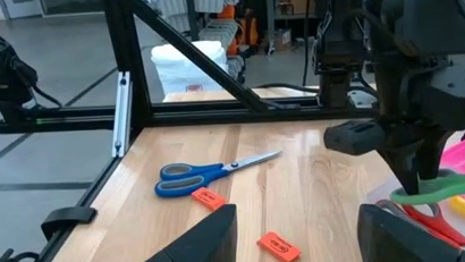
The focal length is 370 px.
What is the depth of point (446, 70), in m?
0.324
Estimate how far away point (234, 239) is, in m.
0.098
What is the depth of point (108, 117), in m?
0.683
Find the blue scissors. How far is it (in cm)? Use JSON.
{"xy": [185, 177], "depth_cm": 50.2}
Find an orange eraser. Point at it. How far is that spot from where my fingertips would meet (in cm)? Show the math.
Where the fingertips would meet: at (297, 217), depth ~ 10.9 cm
Orange eraser: at (280, 248), depth ~ 37.9 cm
Forward = object depth - fingertip depth = 37.9 - 10.9 = 27.0 cm
Right of the fingertips ~ 0.9 cm
Down from the fingertips ~ 7.9 cm
Distance = sqrt(forward**2 + right**2 + down**2) = sqrt(27.0**2 + 0.9**2 + 7.9**2) = 28.1 cm
